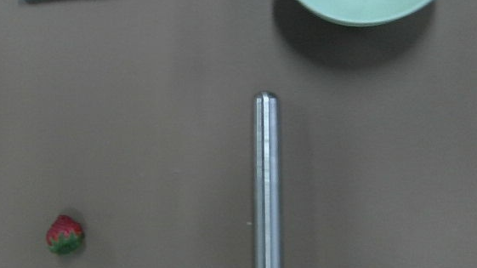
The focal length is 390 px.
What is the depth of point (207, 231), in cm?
35.2
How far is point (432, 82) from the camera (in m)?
0.32
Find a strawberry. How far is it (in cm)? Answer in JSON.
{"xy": [65, 234], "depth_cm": 35.9}
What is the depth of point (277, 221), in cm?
32.2
